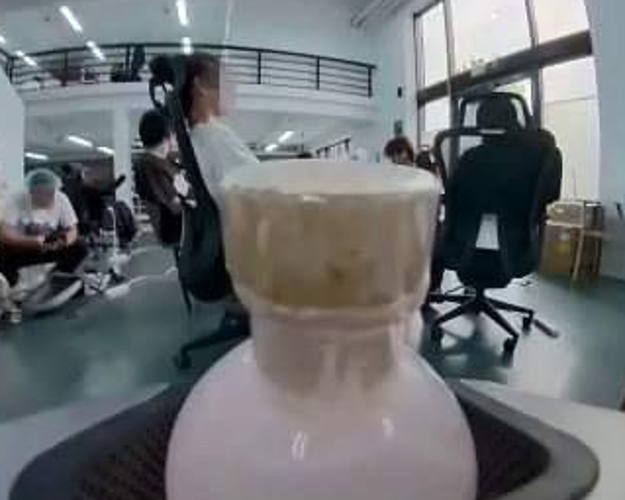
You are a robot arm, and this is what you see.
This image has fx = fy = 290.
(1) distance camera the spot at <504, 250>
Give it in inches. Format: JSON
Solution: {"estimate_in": 46.4}
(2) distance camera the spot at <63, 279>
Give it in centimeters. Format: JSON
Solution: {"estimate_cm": 183.1}
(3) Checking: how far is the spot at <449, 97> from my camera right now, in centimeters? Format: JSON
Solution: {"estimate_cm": 473.2}
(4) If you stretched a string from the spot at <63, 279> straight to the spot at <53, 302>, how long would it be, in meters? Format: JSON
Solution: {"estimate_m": 0.328}
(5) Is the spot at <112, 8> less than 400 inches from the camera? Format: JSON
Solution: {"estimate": true}
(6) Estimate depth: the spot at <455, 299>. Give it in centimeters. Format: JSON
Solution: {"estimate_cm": 167.9}
